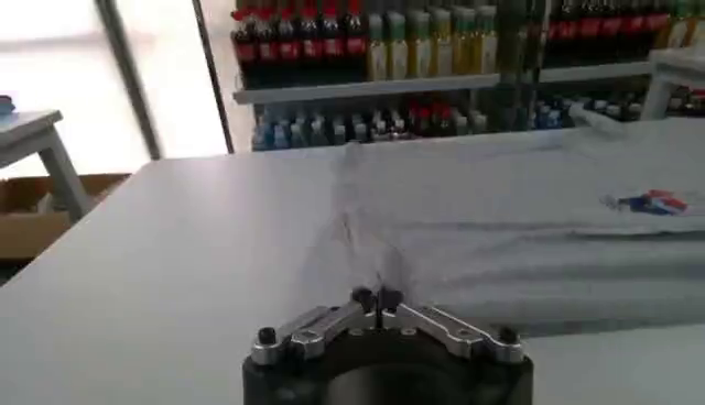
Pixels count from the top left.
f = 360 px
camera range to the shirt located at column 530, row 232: 292 mm
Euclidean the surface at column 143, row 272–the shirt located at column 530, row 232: 320 mm
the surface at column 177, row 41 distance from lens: 1699 mm
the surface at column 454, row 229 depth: 313 mm
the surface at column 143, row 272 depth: 302 mm
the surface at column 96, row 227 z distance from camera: 372 mm
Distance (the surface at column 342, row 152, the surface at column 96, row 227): 298 mm
